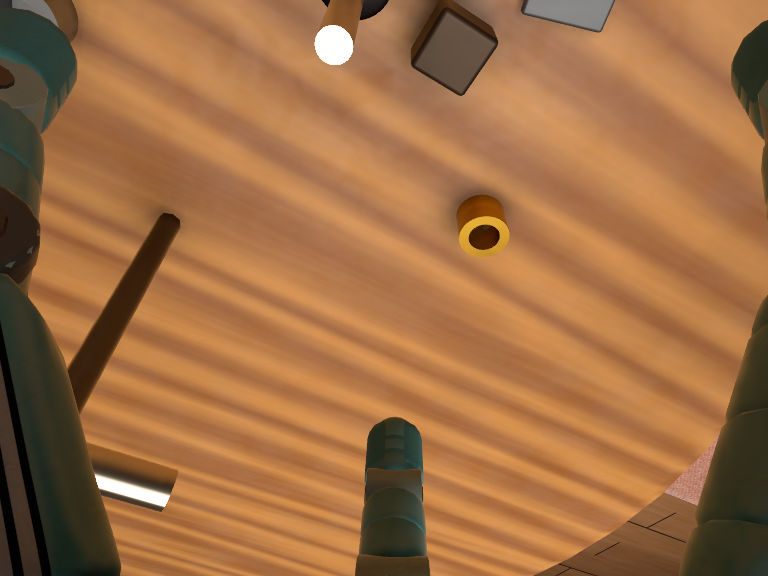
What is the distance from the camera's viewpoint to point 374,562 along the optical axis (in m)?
0.13

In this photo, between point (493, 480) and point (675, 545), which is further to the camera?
point (675, 545)

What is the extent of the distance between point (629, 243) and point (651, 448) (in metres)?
0.26

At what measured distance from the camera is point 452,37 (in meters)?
0.28

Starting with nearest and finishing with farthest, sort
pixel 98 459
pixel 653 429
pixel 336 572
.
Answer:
pixel 98 459
pixel 653 429
pixel 336 572

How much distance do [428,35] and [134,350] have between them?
1.166ft

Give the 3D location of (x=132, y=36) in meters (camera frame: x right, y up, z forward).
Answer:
(-0.139, 0.139, 0.311)

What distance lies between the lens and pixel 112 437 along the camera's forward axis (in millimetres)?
564

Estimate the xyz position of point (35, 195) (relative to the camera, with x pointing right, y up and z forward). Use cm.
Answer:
(-5.1, 1.4, 8.2)

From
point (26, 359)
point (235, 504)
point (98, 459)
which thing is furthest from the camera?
point (235, 504)

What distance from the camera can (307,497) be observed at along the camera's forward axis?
62.9cm

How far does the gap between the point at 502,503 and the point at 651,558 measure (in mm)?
2137

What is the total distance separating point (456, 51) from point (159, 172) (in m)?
0.20

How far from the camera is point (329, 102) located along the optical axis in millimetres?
333

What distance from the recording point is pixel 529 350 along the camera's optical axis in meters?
0.46

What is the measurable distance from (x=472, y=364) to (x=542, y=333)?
0.213 feet

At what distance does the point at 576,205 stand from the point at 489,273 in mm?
78

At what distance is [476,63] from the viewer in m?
0.29

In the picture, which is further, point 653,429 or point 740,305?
point 653,429

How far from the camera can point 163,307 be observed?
44.5cm

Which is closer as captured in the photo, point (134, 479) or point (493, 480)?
point (134, 479)

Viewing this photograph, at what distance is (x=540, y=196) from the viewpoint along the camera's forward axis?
370 mm

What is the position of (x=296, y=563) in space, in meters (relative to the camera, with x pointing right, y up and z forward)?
(-0.115, -0.362, 0.739)
